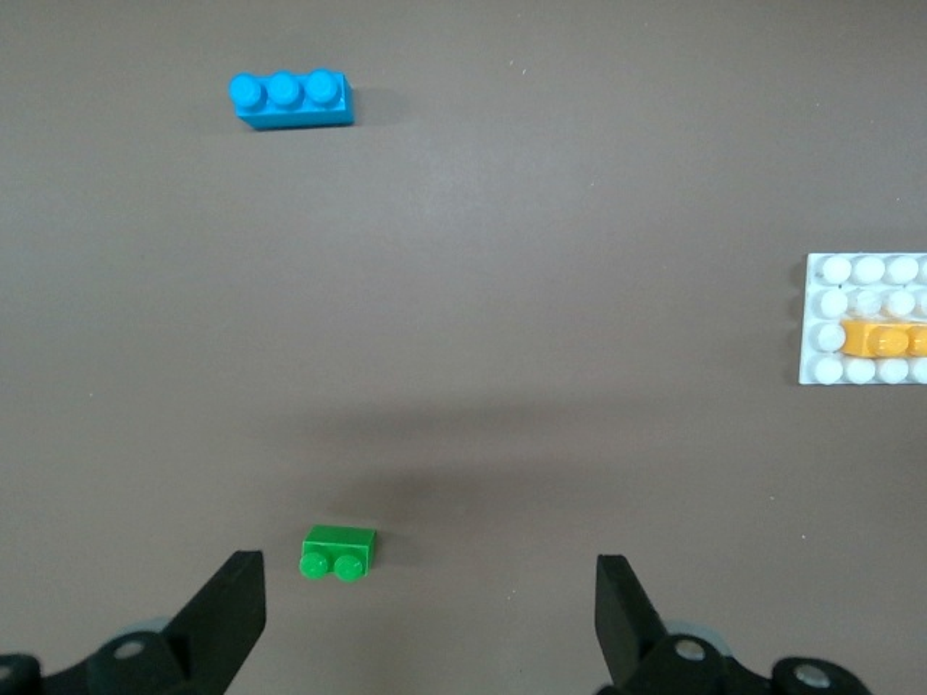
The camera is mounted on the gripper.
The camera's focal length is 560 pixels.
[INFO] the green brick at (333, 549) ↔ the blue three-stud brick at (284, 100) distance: 40.0 centimeters
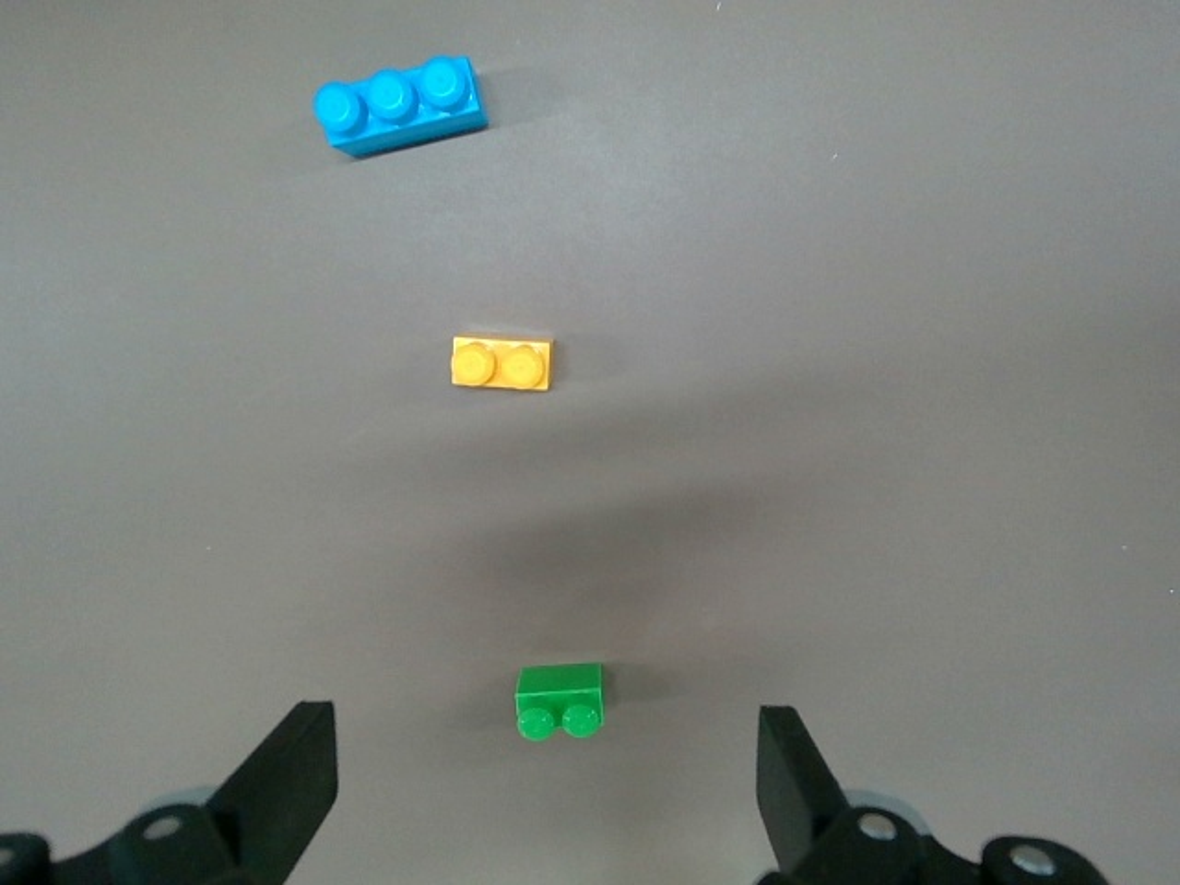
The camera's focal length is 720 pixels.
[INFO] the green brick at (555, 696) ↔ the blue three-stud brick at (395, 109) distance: 39.9 centimeters
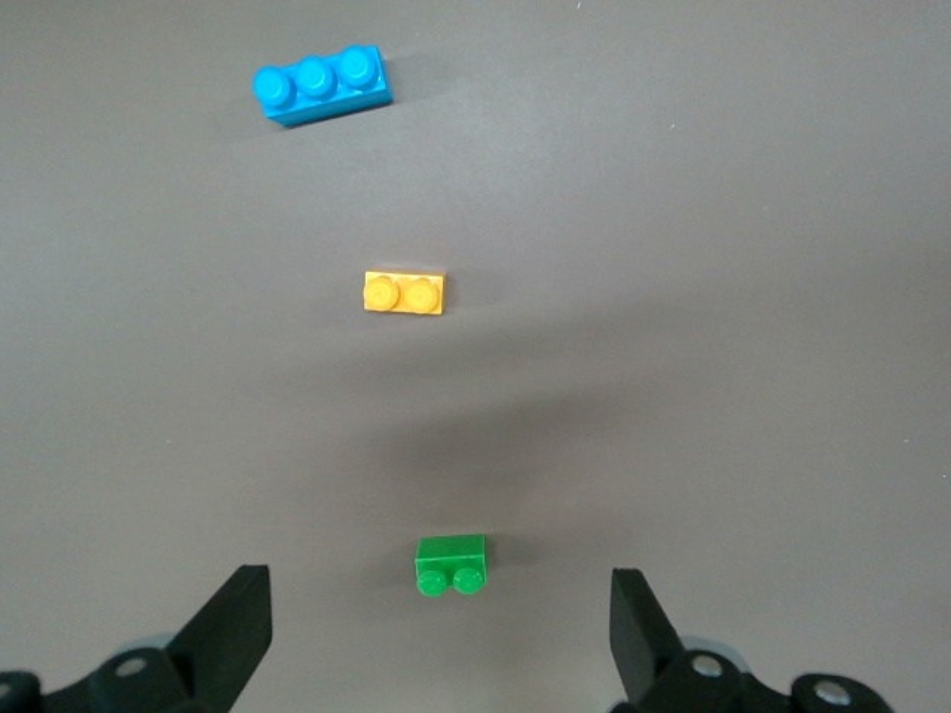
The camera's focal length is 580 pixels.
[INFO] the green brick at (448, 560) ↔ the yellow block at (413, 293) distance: 24.1 centimeters
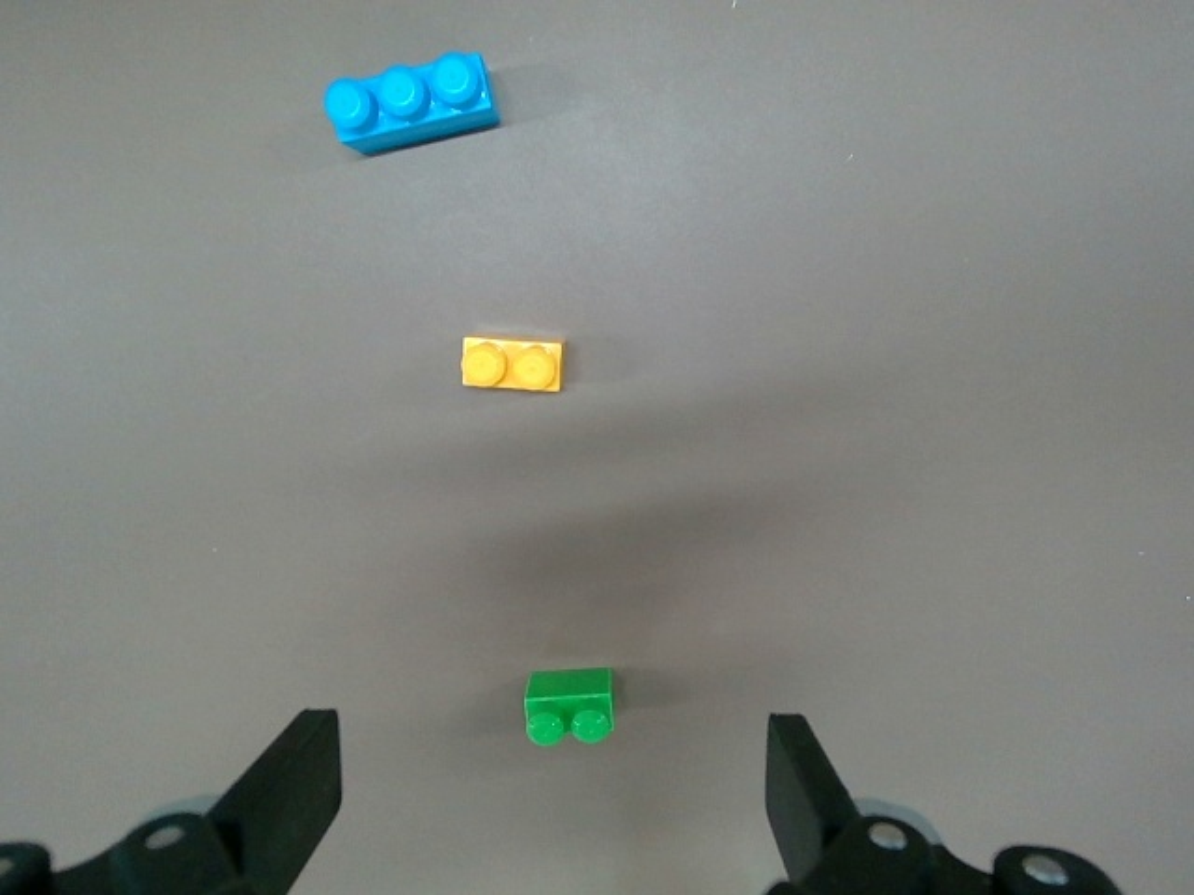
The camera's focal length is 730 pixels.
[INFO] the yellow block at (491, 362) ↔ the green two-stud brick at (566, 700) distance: 24.5 centimeters
